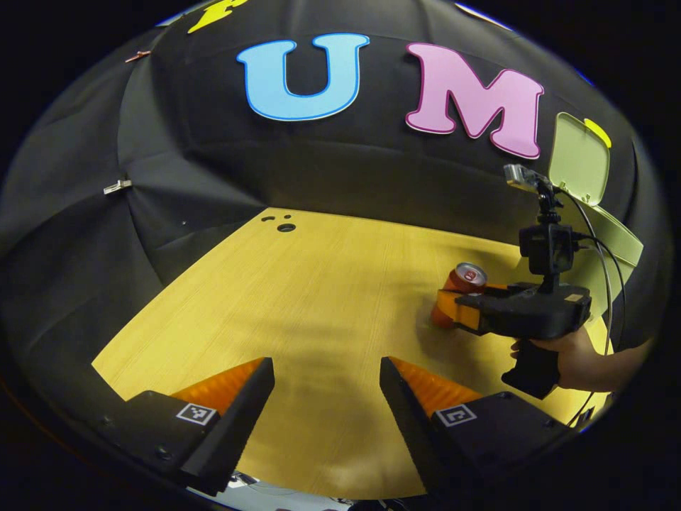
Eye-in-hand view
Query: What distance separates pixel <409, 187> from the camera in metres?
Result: 0.536
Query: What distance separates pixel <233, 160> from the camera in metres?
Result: 0.551
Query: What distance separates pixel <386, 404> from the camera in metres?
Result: 0.231
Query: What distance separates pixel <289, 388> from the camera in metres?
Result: 0.246
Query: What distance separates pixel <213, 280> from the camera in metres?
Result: 0.419
